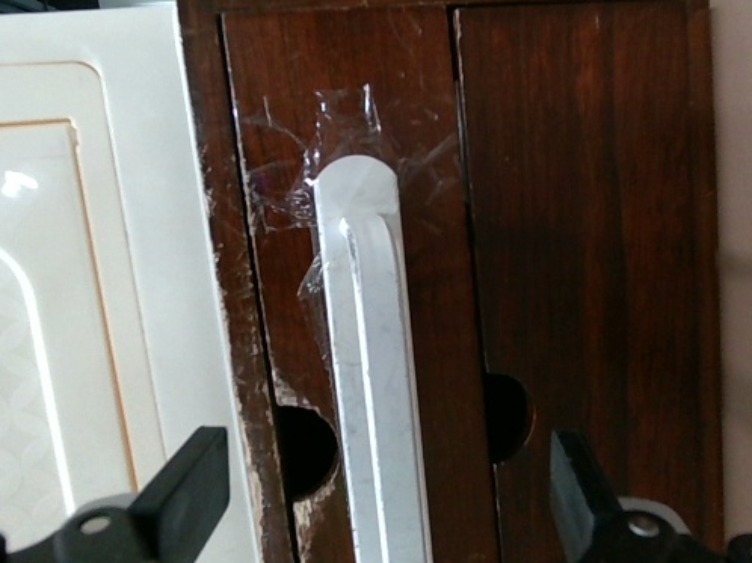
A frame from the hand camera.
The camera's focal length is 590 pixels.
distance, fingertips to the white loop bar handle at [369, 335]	29 mm.
